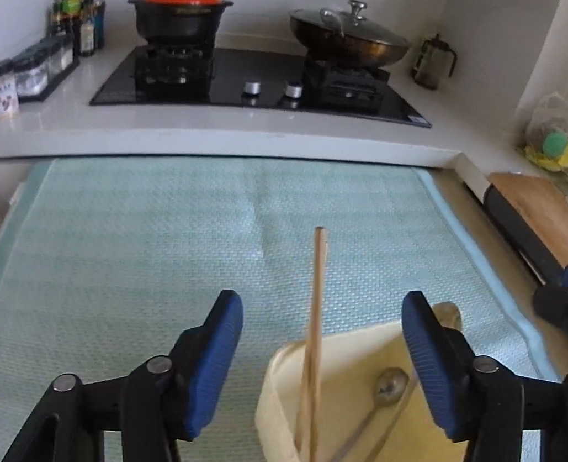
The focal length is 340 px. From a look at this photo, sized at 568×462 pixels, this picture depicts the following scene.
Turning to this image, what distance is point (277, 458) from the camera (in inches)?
8.23

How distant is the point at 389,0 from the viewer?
92.0 cm

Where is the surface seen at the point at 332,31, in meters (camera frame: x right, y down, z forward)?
(0.094, -0.421, 0.631)

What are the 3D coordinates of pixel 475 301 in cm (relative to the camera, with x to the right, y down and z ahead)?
(28.4, 11.0, 44.7)

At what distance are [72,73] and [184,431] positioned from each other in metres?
0.91

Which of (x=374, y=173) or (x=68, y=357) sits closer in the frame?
(x=68, y=357)

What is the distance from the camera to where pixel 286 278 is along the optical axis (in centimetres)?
43.6

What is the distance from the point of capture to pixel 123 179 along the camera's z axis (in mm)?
511

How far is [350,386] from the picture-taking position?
0.32 meters

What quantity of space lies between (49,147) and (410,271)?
25.63 inches

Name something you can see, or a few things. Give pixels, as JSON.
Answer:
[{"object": "cream container", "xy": [287, 403]}]

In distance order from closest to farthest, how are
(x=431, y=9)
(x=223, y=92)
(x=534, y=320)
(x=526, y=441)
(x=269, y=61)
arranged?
(x=526, y=441)
(x=534, y=320)
(x=223, y=92)
(x=269, y=61)
(x=431, y=9)

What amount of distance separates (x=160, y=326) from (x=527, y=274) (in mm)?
600

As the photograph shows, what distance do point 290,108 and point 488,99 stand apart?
62.2 cm

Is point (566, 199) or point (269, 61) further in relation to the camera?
point (269, 61)

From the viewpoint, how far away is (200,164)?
0.57 m

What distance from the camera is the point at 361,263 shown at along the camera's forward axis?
18.58 inches

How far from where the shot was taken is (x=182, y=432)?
2.86 inches
